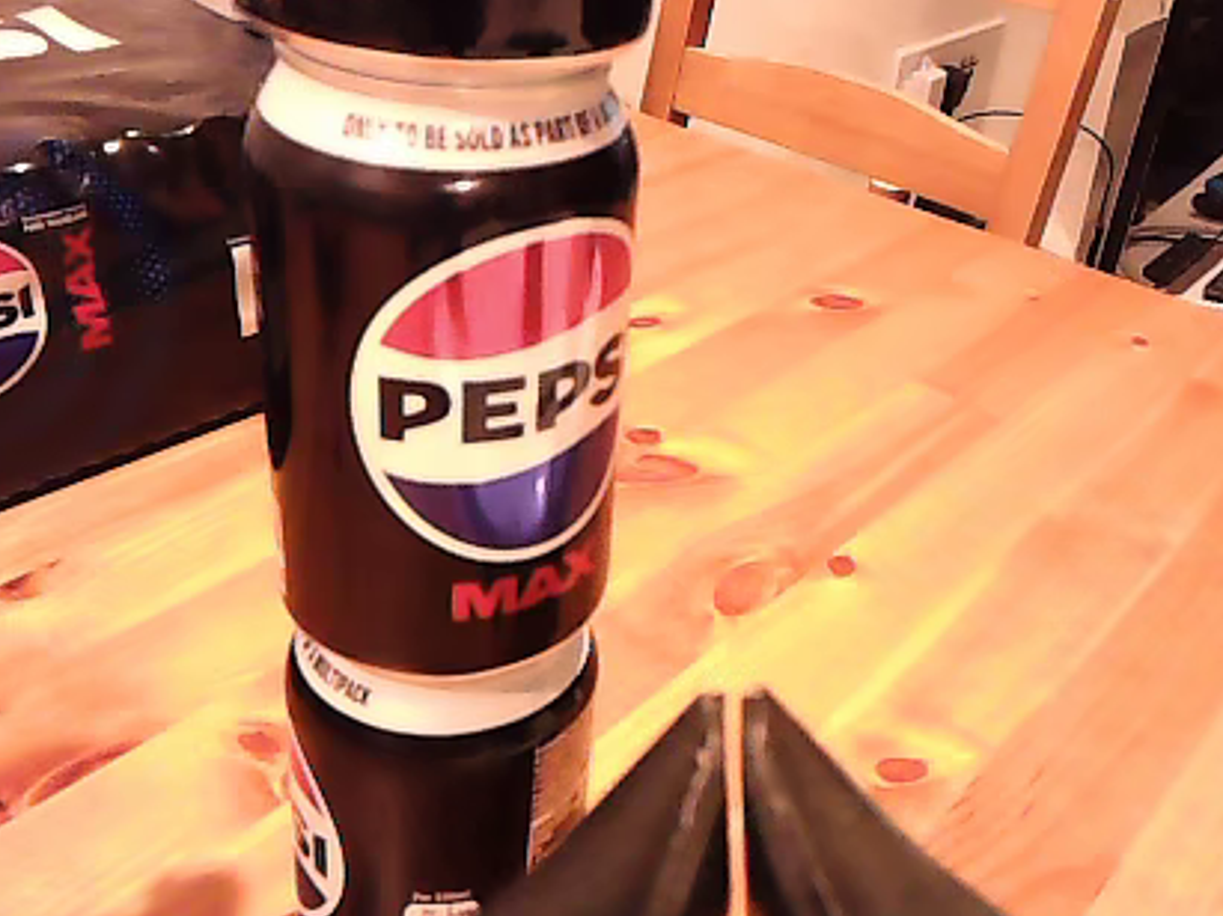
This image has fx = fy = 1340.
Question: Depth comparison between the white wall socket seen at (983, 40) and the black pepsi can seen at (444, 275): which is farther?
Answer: The white wall socket

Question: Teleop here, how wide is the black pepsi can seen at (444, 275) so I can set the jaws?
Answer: 6.1cm

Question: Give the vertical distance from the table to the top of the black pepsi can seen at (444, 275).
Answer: 22.5cm

